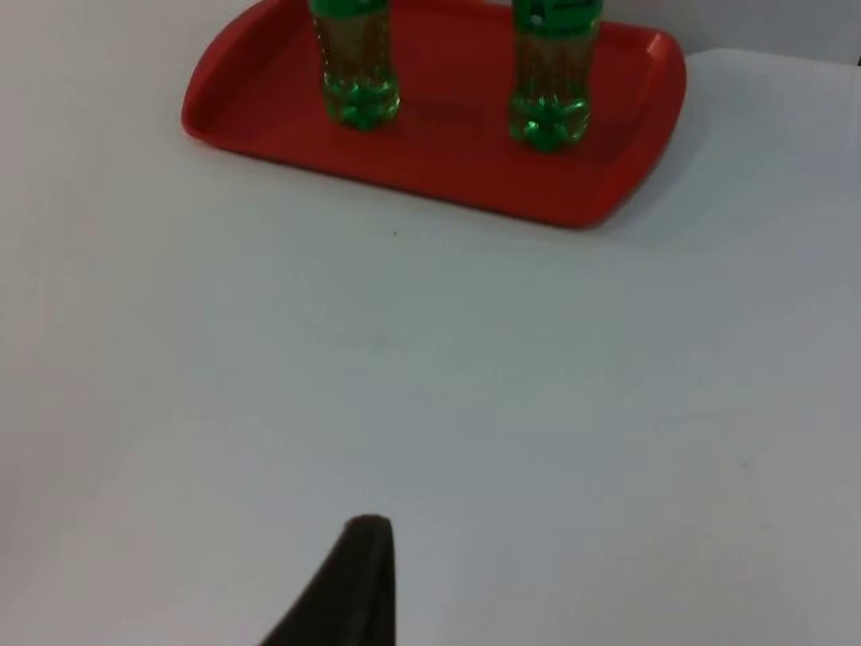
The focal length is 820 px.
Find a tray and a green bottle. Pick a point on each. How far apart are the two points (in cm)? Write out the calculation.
Tray: pixel (252, 97), depth ~ 68.4 cm
Green bottle: pixel (351, 27), depth ~ 58.4 cm
Gap in the image plane ~ 9.4 cm
Depth gap = 68.4 - 58.4 = 10.0 cm
Total distance = sqrt(gap in the image plane**2 + depth gap**2) = sqrt(9.4**2 + 10.0**2) = 13.7 cm
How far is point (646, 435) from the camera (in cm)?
46.6
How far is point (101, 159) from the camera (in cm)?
64.8
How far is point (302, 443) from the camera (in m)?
0.472
